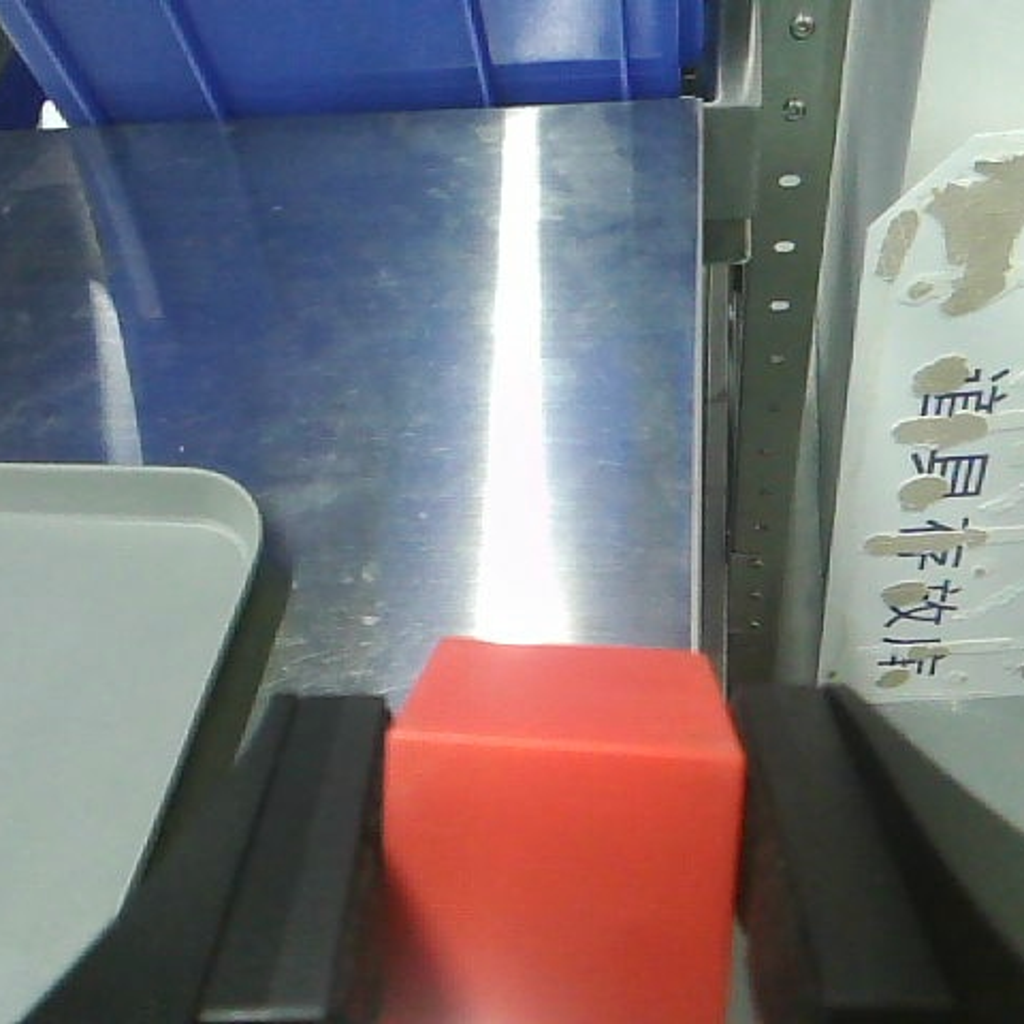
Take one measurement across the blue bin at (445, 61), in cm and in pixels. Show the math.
True size ≈ 32.3 cm
Edge pixels: (26, 61), (694, 61)
Size in pixels = 694 − 26 = 668 px
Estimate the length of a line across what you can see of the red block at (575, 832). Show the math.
True size ≈ 3.3 cm
Edge pixels: (385, 832), (739, 832)
Size in pixels = 739 − 385 = 354 px
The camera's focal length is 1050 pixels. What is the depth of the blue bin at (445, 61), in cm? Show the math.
Depth = focal length × true size ÷ size in pixels = 1050 × 32.3 ÷ 668 = 50.8 cm
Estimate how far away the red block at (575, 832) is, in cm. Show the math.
Depth = focal length × true size ÷ size in pixels = 1050 × 3.3 ÷ 354 = 9.8 cm
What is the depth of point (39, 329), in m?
0.42
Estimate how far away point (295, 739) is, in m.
0.10
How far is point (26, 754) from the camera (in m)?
0.29
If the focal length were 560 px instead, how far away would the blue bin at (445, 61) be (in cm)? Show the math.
Depth = focal length × true size ÷ size in pixels = 560 × 32.3 ÷ 668 = 27.1 cm
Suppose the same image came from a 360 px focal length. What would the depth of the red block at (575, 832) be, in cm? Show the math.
Depth = focal length × true size ÷ size in pixels = 360 × 3.3 ÷ 354 = 3.4 cm
